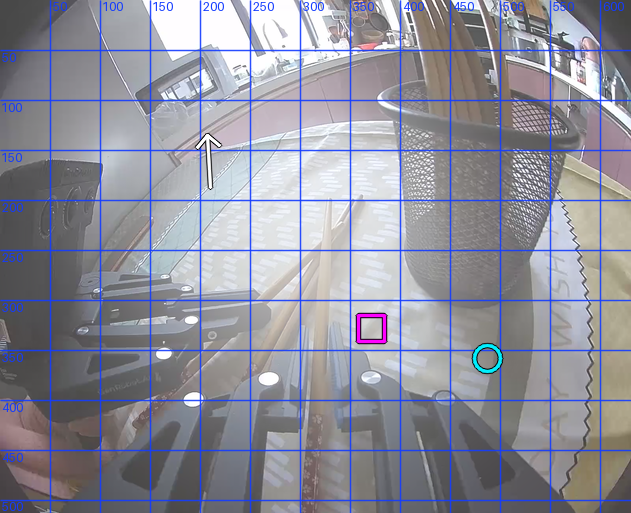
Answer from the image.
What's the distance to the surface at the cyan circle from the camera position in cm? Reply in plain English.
The scene depth at the surface at the cyan circle is 9.1 cm.
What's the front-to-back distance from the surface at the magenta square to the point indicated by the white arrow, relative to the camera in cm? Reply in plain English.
Subtracting the depth of the surface at the magenta square from that of the point indicated by the white arrow gives 44.0 cm.
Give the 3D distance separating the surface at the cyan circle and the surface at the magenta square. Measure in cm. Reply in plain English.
From the surface at the cyan circle to the surface at the magenta square it is 6.5 cm.
